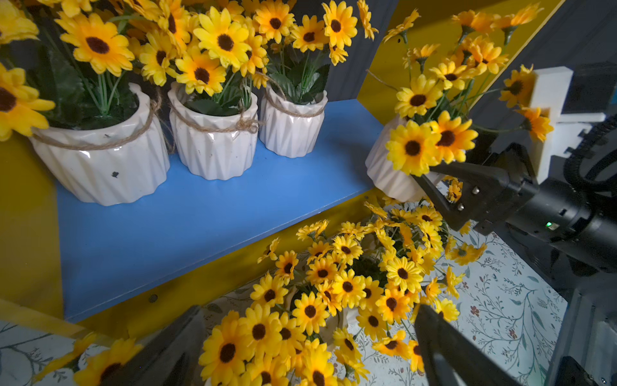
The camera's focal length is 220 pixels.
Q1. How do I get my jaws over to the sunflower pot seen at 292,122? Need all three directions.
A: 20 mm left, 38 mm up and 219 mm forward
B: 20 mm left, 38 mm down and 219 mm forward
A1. A

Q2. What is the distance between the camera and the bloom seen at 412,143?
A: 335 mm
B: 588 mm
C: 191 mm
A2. C

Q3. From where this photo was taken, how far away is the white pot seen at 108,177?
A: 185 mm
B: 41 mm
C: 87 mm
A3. A

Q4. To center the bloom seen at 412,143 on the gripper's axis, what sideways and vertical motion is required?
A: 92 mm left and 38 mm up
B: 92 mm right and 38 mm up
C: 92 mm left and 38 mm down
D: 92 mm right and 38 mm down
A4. B

